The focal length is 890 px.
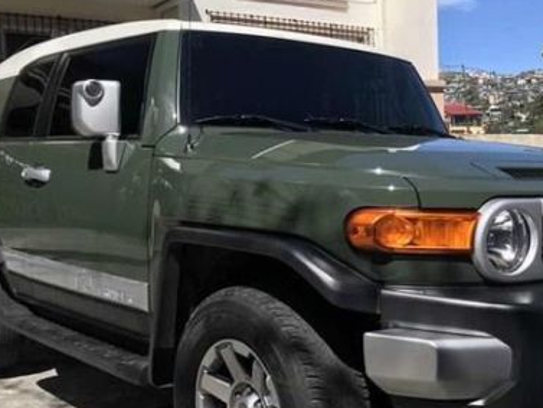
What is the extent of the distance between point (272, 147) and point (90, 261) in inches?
48.7

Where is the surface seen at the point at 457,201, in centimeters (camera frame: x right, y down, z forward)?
(60, -1, 286)

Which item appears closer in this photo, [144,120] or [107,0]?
[144,120]

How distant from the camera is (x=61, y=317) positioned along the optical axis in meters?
4.77

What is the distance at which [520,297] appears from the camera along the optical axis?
279cm

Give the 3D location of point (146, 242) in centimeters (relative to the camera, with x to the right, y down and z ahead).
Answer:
(-52, 16, 374)

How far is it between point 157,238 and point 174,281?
199 millimetres

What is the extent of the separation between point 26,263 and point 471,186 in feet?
9.24

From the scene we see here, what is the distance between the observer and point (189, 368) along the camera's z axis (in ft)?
11.2

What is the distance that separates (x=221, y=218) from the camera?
333cm

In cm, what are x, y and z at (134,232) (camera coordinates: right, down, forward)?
(-58, 12, 382)

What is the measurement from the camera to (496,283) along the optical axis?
284 cm

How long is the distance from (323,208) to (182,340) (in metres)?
0.85

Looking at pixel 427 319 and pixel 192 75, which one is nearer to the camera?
pixel 427 319

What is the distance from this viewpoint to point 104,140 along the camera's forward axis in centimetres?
398

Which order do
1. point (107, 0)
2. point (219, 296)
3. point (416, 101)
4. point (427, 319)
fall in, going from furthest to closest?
point (107, 0), point (416, 101), point (219, 296), point (427, 319)

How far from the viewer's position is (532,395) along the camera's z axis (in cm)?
273

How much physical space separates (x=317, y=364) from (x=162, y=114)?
4.61 feet

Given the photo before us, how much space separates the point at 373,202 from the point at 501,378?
0.68 metres

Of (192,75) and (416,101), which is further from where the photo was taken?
(416,101)

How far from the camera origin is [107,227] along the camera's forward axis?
4.02 metres

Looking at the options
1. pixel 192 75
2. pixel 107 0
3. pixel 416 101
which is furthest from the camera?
pixel 107 0

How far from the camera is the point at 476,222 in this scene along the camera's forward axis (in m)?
2.82
